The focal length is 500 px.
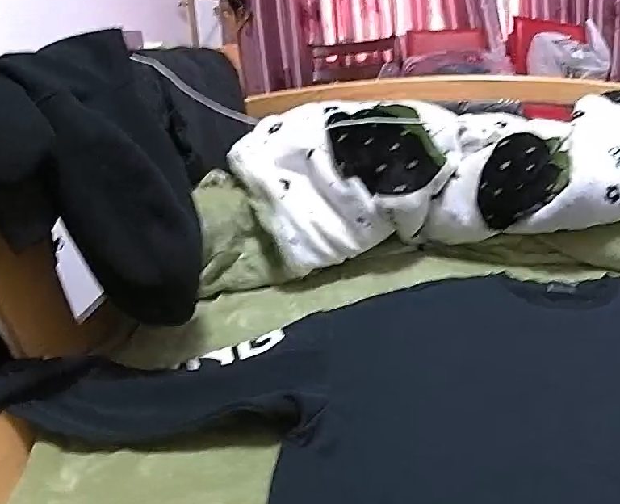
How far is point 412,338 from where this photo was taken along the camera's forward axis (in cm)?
54.6

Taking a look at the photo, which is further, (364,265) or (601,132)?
(364,265)

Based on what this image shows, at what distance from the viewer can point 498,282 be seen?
2.108 feet

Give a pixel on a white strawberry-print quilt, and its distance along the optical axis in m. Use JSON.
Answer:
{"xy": [471, 184], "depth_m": 0.709}

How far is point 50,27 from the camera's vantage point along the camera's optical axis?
138.9 cm

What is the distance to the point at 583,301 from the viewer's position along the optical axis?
22.78 inches

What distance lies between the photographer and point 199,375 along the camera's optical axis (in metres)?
0.54

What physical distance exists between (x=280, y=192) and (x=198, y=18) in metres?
2.01

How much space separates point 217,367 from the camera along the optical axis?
0.56 metres

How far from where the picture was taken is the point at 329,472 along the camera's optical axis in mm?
383

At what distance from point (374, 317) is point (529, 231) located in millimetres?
279

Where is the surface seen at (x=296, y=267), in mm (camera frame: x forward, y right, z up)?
(721, -19, -22)

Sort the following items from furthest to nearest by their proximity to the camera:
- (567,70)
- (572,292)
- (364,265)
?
(567,70) > (364,265) > (572,292)

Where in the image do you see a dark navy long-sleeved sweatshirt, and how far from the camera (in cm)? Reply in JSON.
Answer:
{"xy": [488, 467], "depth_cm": 35.8}

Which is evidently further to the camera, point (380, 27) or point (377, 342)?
point (380, 27)

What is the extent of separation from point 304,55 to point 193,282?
2.10m

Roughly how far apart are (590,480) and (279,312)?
460 millimetres

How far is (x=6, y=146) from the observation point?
1.333 feet

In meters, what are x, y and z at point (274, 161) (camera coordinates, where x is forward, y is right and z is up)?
(0.763, -0.058, 0.140)
